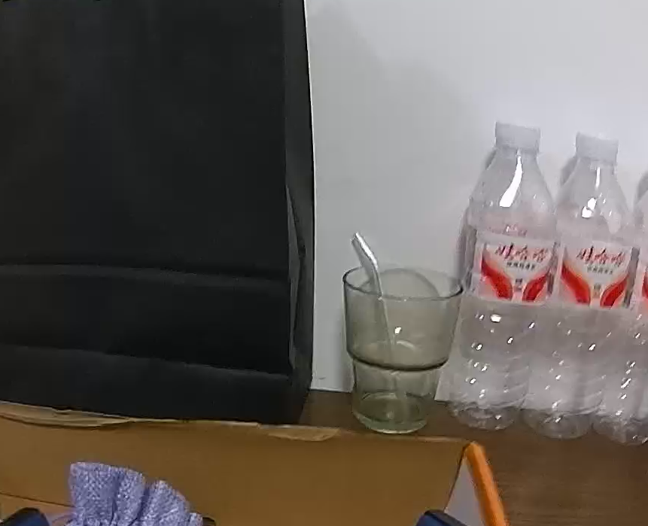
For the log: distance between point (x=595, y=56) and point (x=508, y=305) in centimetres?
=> 21.0 cm
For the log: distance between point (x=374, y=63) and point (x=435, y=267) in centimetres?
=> 16.5 cm
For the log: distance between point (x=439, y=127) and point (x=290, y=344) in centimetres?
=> 20.2 cm
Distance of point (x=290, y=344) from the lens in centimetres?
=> 34.0 cm
